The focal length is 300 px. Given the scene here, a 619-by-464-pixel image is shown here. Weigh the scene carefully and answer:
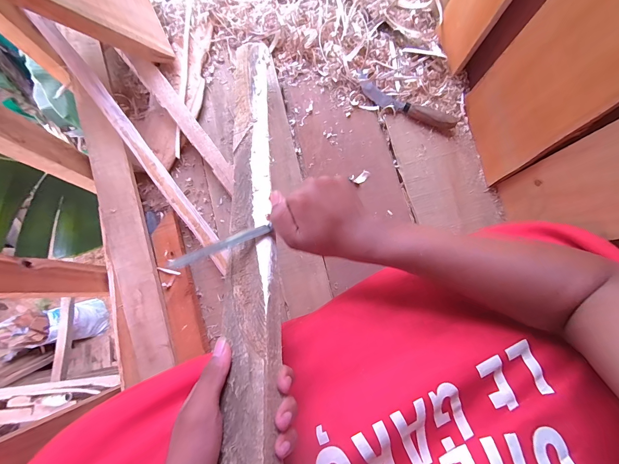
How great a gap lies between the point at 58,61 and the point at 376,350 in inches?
26.93

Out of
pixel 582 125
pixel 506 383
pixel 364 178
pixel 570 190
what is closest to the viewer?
pixel 506 383

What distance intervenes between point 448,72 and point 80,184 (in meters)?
0.714

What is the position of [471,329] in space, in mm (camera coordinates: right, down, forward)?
(180, 109, 329)

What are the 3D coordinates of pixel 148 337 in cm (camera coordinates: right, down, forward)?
(-25.0, 16.3, 46.9)

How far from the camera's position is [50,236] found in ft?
2.934

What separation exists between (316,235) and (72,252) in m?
0.994

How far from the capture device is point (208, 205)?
56.3 cm

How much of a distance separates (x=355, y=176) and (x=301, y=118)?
160 millimetres

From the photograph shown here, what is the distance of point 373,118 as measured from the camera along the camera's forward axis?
58.2cm

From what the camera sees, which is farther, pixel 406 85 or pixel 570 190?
pixel 406 85

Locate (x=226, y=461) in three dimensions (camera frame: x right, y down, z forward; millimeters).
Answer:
(-63, 177, 231)

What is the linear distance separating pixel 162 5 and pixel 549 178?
768 mm

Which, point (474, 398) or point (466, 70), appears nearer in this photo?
point (474, 398)

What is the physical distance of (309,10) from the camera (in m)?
0.605

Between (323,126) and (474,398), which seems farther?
(323,126)

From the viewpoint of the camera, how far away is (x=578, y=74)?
0.353 meters

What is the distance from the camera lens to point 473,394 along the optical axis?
1.041 ft

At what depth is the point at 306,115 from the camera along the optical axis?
1.952 feet

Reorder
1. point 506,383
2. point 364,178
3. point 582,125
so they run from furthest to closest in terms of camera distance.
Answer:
point 364,178 → point 582,125 → point 506,383

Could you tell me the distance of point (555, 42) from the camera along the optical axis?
1.228 feet

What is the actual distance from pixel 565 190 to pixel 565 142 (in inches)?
2.58

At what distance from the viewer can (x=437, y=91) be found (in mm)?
580
